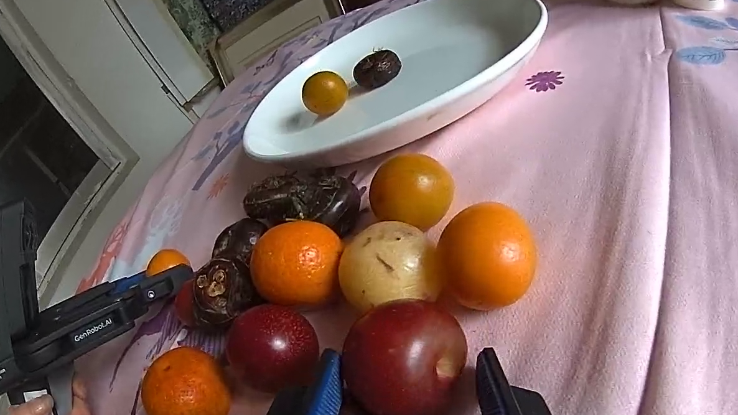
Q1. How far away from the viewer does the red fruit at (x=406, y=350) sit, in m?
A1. About 0.107 m from the camera.

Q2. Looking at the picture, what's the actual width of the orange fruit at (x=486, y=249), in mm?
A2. roughly 32 mm

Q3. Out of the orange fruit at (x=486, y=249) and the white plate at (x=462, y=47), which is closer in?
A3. The orange fruit is in front.

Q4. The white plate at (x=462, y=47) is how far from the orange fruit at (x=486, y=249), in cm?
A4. The distance is about 23.4 cm.

